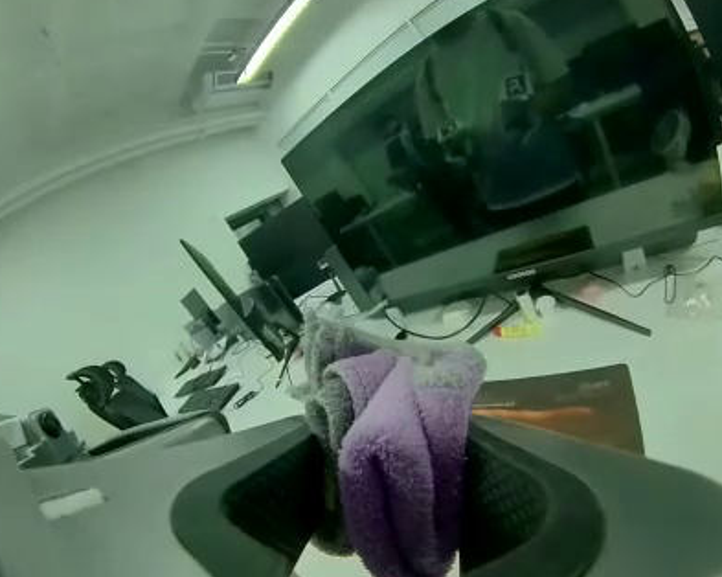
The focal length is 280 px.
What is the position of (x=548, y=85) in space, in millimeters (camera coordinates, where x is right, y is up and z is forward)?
(216, 237, 235)

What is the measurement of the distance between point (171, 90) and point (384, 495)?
4.13 m

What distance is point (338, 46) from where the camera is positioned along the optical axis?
254.2 cm

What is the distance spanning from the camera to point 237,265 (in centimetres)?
328.1

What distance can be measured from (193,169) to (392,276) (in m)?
3.64

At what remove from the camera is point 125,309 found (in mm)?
2436

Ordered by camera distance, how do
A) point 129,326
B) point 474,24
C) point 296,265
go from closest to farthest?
point 474,24 < point 296,265 < point 129,326

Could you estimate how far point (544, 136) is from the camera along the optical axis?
271mm

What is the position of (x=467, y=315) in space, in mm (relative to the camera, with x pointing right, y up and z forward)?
(215, -56, 536)

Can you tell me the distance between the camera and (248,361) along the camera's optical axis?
1159mm

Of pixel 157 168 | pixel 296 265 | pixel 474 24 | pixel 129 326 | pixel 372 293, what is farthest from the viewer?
pixel 157 168

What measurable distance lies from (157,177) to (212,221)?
2.810ft

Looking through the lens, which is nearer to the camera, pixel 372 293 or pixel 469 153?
pixel 469 153

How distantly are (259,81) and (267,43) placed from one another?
1.16 m

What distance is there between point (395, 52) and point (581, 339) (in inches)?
126.15

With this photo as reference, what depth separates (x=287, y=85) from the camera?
10.366ft

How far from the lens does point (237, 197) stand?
3.39 m

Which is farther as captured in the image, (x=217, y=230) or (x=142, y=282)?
(x=217, y=230)

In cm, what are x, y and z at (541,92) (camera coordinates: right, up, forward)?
(21.0, 23.1, 24.4)

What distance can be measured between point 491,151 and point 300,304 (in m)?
1.07

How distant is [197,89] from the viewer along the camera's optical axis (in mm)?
2716

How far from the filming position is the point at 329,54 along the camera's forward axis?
264.7 cm

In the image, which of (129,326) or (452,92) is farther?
(129,326)
